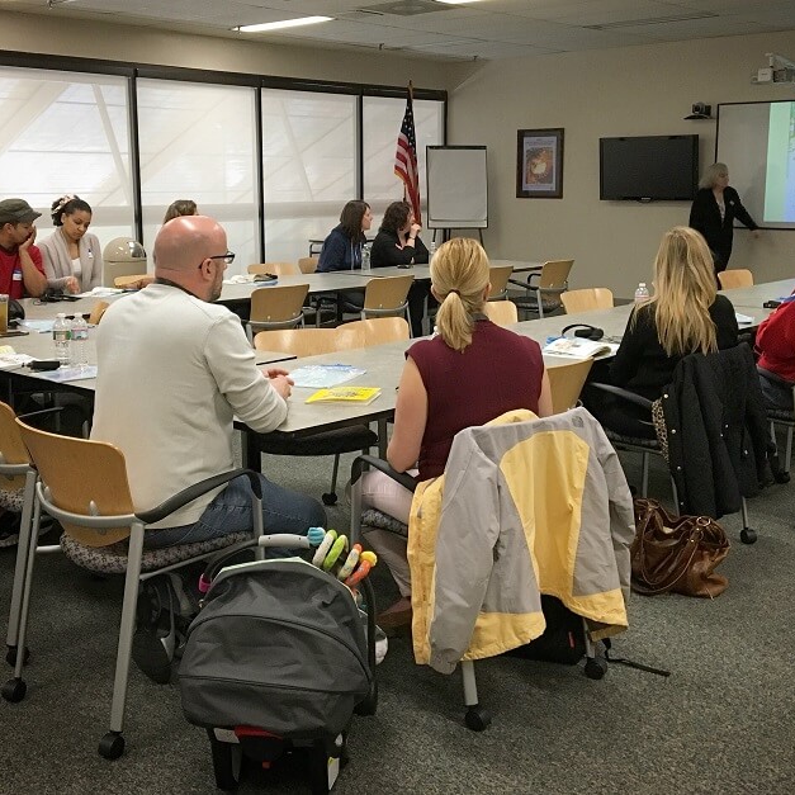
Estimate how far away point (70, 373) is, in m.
3.501
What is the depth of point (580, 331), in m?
4.445
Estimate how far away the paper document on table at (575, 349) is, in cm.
407.4
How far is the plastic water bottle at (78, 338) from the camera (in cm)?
386.3
